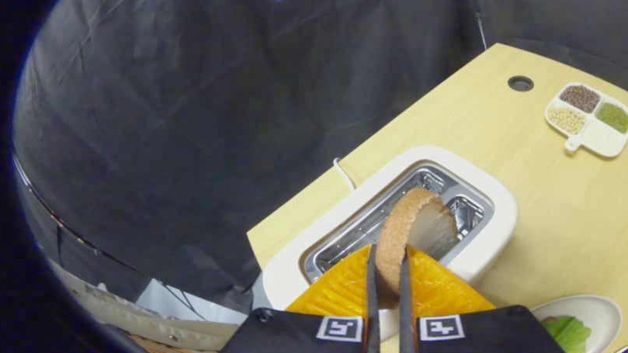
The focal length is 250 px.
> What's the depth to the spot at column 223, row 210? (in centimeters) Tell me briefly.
About 83.3 centimeters from the camera.
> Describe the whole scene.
A gripper with orange fingers holds a slice of bread over a white toaster on a light wooden table. A divided white dish of beans and grains and a white plate with something green on it are also on the table. Dark fabric hangs behind the table.
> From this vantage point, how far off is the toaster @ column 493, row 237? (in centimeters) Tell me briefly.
I'd say 12.2 centimeters.
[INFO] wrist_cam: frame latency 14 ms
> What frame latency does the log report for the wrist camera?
14 ms
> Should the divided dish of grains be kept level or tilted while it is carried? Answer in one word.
Level
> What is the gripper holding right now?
A slice of bread
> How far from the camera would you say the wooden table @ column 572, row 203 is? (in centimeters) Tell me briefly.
That's 19.6 centimeters.
